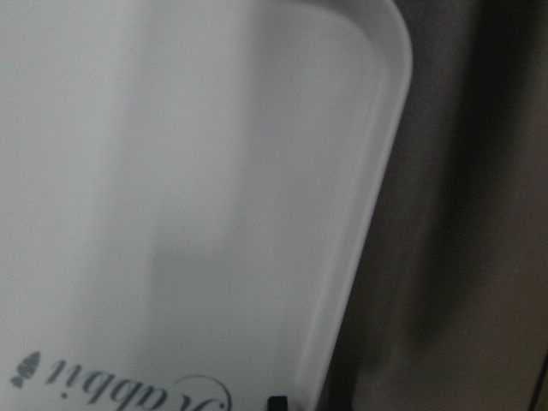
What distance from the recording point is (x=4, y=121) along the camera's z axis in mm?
156

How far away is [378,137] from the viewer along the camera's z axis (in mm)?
149

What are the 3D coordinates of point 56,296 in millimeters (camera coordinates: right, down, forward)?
(-86, 37, 156)

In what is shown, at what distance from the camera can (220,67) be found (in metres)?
0.15

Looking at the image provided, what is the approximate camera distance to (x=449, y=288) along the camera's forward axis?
0.496ft

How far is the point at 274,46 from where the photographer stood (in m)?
0.15

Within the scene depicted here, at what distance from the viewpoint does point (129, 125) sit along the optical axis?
0.15m

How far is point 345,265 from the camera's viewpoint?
152 millimetres

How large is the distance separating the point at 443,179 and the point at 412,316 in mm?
54

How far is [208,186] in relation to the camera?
153 millimetres

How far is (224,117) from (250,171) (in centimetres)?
2.3

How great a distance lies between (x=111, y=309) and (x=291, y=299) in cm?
7.1

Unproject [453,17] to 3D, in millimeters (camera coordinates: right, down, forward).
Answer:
(67, -70, 148)

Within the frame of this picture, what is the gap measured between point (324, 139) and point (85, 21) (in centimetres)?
10.4

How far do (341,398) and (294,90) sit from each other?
0.395 ft

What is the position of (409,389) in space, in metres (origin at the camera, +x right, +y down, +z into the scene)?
(0.052, 0.071, 0.153)

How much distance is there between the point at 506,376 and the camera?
0.15m

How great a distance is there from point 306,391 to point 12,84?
0.17m
